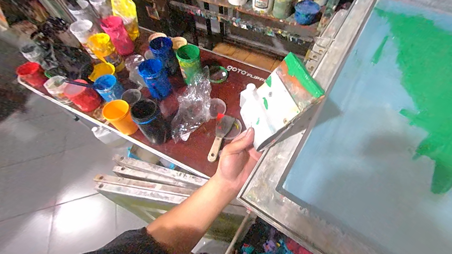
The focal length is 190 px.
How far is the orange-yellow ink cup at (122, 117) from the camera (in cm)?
70.7
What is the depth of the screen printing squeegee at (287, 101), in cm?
28.6
